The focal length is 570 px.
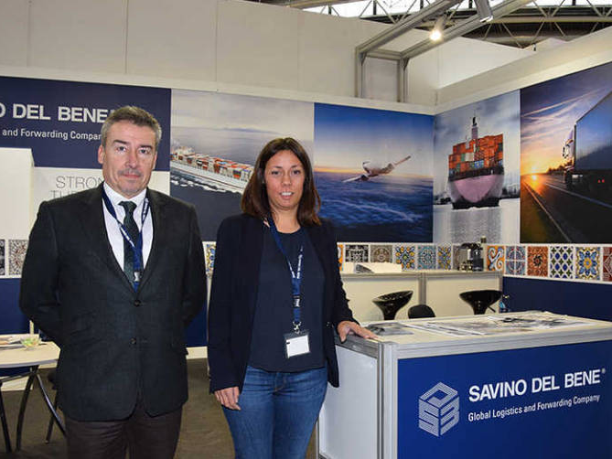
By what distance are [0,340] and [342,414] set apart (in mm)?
2491

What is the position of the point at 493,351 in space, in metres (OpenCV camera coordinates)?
(0.71, 0.46, 2.13)

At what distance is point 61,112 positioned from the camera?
634 cm

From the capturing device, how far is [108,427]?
5.29ft

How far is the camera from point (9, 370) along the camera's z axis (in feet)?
18.3

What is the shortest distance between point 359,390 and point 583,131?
4.59 metres

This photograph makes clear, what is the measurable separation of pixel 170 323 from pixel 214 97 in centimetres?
554

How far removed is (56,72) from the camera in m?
6.31

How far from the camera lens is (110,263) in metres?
1.59

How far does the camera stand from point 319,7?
10.8 metres

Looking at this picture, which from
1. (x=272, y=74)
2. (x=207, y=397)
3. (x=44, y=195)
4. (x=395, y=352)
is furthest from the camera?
(x=272, y=74)

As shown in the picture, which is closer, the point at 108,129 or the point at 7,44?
the point at 108,129

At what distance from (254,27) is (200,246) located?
6012mm

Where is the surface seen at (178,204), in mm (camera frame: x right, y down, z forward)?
(-400, -79, 1816)

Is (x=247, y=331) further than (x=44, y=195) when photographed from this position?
No

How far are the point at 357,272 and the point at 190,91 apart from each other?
2.96 metres

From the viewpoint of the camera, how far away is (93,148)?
6.45 metres

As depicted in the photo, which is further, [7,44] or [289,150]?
[7,44]

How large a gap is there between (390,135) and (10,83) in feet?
14.8

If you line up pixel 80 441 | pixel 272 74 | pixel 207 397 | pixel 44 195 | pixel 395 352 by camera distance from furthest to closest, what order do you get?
pixel 272 74
pixel 44 195
pixel 207 397
pixel 395 352
pixel 80 441

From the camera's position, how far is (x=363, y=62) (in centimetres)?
783

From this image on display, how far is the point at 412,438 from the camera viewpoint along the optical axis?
6.46 ft

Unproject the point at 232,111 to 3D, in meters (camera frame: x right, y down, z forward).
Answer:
(-0.88, -1.43, 6.92)
